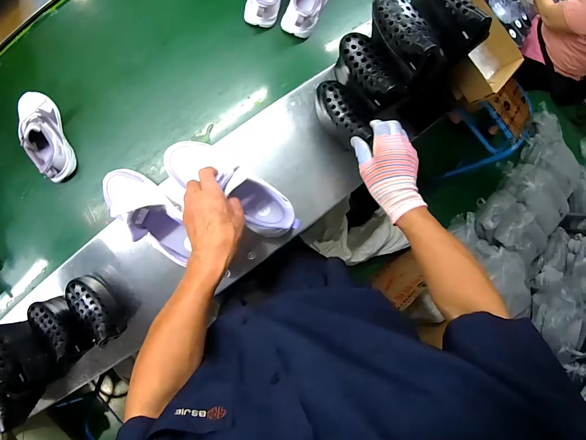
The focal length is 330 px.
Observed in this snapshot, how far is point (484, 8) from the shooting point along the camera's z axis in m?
0.62

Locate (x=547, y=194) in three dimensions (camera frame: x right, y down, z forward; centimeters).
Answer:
(122.7, -8.8, 123.5)

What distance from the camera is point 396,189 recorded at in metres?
0.47

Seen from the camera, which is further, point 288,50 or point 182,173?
point 288,50

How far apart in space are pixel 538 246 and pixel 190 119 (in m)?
1.63

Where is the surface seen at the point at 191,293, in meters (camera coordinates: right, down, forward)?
(-0.123, 0.092, 0.386)

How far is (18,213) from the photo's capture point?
0.55 metres

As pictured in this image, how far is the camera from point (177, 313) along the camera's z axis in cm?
36.8

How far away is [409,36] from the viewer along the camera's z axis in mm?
430

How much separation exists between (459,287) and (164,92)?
2.080 feet

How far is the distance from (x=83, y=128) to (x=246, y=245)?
424mm

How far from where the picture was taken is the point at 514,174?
4.724 ft

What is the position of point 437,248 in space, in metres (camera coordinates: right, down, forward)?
(0.195, 0.042, 0.415)

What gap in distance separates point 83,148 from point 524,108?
53.89 inches

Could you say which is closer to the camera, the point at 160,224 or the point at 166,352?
the point at 166,352

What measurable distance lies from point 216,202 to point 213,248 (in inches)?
2.55

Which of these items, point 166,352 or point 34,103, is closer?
point 166,352

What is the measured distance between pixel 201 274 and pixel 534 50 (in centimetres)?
115.3

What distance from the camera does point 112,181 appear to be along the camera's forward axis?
524 millimetres

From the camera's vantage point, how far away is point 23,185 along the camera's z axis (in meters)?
0.54

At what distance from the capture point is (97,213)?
58.4cm
